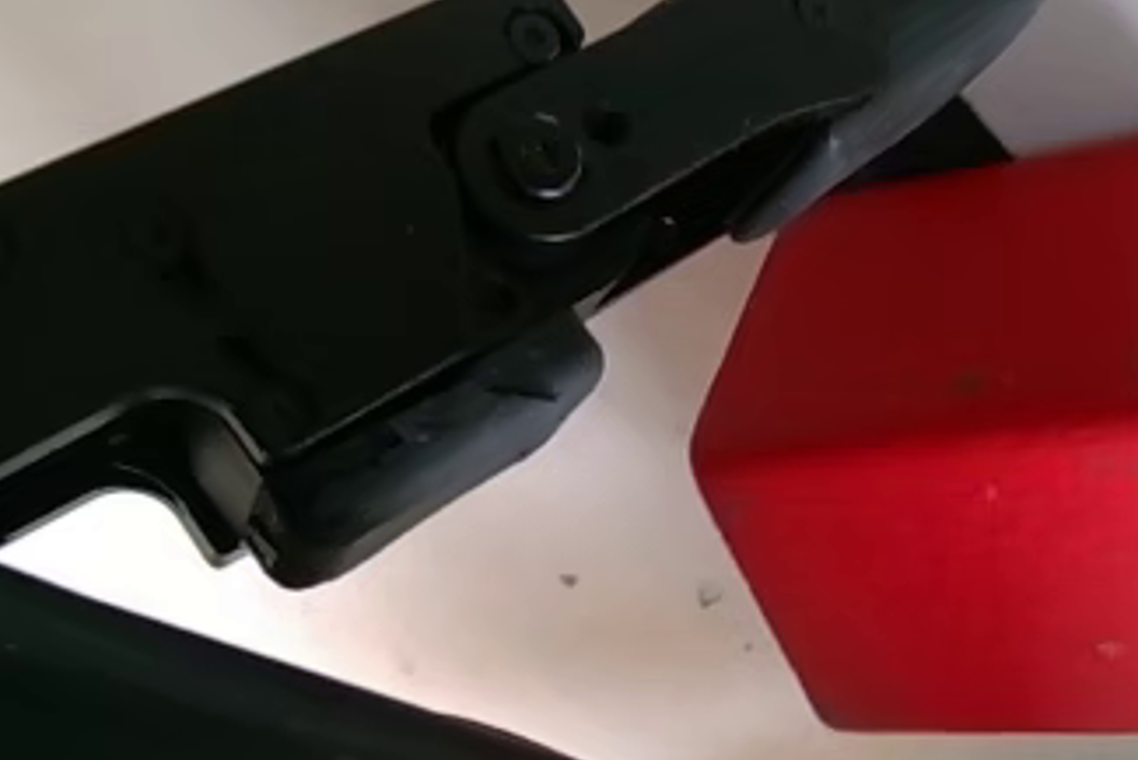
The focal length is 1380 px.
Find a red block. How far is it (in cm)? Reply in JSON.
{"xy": [982, 453], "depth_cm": 11.8}
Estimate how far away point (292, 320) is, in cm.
8.2
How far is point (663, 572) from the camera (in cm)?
21.5
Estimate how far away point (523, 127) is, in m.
0.088
